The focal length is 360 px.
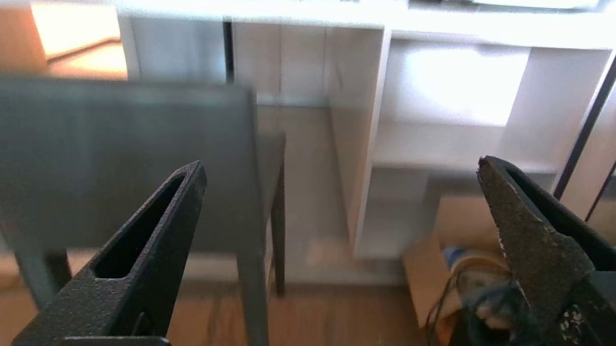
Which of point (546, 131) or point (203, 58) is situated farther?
point (203, 58)

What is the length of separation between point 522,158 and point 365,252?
0.51m

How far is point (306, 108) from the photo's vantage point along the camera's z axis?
7.951 ft

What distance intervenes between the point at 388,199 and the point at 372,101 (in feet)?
1.80

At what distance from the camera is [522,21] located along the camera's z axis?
0.73 m

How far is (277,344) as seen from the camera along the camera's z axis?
3.121 feet

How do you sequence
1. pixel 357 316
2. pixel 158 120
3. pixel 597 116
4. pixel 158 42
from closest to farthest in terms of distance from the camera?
pixel 158 120
pixel 597 116
pixel 357 316
pixel 158 42

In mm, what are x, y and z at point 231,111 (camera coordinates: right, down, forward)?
(-86, -69, 407)

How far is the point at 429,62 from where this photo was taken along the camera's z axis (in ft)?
3.58

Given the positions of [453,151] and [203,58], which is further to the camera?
[203,58]

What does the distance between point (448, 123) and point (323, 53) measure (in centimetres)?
148.2

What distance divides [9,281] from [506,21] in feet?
5.02

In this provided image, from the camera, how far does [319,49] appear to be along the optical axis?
2424 millimetres

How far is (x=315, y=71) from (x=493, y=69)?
61.03 inches

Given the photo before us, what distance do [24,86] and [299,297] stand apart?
89.1cm

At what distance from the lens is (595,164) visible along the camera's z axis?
2.697 feet

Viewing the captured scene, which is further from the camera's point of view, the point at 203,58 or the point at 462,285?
the point at 203,58

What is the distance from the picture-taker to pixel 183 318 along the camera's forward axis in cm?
101.4

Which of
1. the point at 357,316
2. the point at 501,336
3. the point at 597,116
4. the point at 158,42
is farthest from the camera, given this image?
the point at 158,42

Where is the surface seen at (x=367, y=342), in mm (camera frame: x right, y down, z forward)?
(164, 466, 958)

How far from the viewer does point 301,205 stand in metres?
1.48

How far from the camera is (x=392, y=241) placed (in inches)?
44.37

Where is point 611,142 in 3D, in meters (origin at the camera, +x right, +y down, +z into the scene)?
(0.684, -0.069, 0.779)
